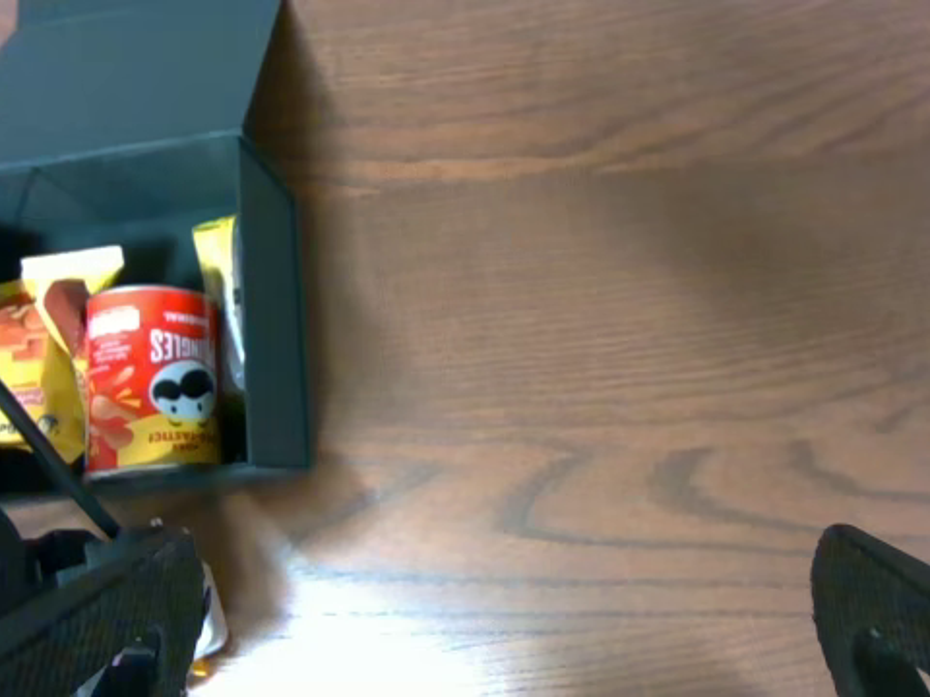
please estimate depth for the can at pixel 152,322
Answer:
33.2 cm
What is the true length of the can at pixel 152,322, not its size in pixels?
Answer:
9.6 cm
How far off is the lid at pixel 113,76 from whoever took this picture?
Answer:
38.3 cm
